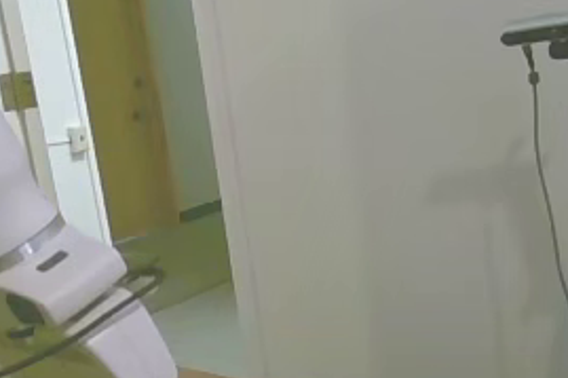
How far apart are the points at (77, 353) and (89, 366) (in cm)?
1.6
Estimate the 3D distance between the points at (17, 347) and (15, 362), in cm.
2.6
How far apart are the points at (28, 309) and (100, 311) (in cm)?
4.6
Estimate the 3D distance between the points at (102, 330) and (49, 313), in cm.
3.5
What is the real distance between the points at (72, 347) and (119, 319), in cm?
5.4
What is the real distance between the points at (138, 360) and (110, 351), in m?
0.020
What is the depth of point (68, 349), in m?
0.577
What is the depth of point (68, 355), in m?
0.579
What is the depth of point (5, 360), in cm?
66.7
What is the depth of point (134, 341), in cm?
54.1
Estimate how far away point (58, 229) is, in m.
0.566
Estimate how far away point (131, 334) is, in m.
0.541
